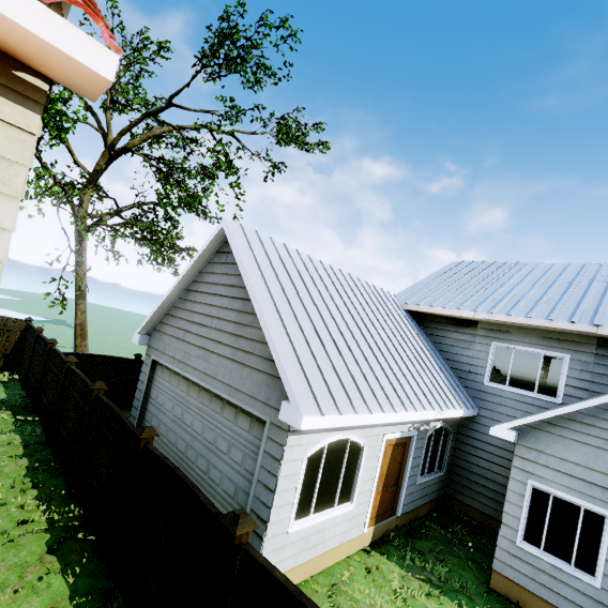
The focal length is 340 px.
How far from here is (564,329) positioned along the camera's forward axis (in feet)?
30.8

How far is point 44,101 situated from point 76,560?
681 centimetres

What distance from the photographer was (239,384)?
6571 mm

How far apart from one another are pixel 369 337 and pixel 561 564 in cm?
580

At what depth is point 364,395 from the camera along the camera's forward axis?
6.51 m

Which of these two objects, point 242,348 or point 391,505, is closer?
point 242,348

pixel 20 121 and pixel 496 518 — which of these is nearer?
pixel 20 121

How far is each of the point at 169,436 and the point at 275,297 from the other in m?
4.53

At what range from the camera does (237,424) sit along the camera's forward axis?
21.6ft

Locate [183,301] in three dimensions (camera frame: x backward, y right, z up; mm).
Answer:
(-8828, -3132, 43)

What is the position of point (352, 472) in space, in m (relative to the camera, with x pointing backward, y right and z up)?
(-7.09, 1.01, -3.55)

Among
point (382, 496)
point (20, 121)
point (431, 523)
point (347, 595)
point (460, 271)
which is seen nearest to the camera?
point (20, 121)

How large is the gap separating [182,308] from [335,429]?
4.97m

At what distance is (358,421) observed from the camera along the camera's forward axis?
6.04m

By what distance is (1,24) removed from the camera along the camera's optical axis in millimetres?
2166

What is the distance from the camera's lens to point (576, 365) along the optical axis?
375 inches

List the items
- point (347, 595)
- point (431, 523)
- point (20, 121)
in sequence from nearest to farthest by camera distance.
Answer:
point (20, 121), point (347, 595), point (431, 523)

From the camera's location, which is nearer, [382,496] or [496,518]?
[382,496]

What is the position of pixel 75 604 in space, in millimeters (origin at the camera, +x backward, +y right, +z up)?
(-4800, -3325, -4375)

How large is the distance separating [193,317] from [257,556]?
19.0 ft

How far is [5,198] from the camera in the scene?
99.5 inches

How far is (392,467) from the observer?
330 inches

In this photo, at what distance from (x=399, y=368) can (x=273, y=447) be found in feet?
14.1
